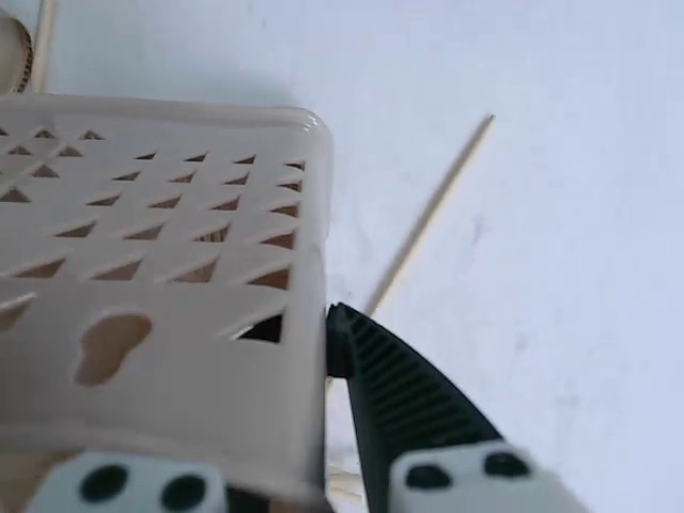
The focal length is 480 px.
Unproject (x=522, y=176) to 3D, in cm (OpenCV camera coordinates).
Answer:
(8.9, -3.4, 23.2)

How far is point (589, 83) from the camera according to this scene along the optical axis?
228 millimetres

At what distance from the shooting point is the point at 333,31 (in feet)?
0.738

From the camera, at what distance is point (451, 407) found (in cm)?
9.1

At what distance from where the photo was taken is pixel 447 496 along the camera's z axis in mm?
71

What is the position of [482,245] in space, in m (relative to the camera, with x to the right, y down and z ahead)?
(0.071, -0.002, 0.235)

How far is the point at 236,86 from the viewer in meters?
0.228

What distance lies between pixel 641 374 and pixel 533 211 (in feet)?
0.327

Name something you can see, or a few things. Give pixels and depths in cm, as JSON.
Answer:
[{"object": "single stick", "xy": [428, 214], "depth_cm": 23.3}]

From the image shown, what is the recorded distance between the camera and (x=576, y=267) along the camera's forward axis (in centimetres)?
23.7

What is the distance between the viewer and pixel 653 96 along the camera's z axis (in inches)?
8.99

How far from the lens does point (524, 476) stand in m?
0.074

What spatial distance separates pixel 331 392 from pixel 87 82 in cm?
19.0

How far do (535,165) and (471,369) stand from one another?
0.341 feet
